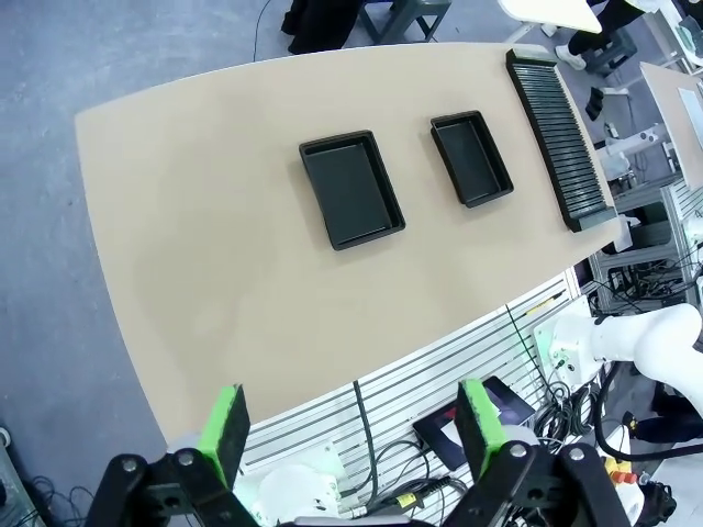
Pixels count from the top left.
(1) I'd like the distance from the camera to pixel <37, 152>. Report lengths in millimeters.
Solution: It's about 1199 mm away.
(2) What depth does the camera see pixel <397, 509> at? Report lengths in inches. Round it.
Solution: Somewhere near 29 in.
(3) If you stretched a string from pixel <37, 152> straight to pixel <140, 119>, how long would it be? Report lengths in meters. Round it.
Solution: About 1.14 m.
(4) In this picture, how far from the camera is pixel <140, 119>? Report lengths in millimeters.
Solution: About 572 mm.
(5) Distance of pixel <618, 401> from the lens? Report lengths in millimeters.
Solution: It's 2225 mm away.
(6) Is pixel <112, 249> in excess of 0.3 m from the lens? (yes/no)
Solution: yes
